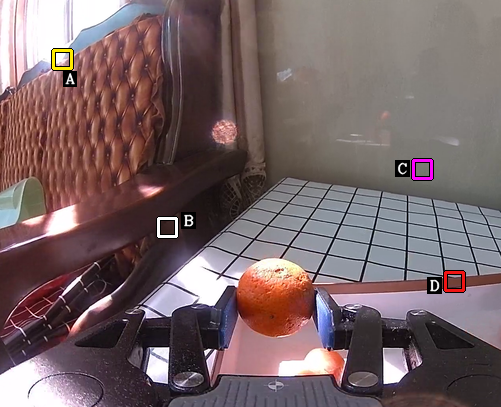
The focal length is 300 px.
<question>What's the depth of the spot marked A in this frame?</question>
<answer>65.8 centimetres</answer>
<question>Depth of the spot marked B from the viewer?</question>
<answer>46.7 centimetres</answer>
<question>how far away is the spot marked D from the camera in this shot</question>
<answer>19.8 centimetres</answer>
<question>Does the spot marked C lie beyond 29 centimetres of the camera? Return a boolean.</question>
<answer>true</answer>
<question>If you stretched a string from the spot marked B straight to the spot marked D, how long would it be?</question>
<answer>40.5 centimetres</answer>
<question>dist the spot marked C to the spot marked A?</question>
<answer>94.6 centimetres</answer>
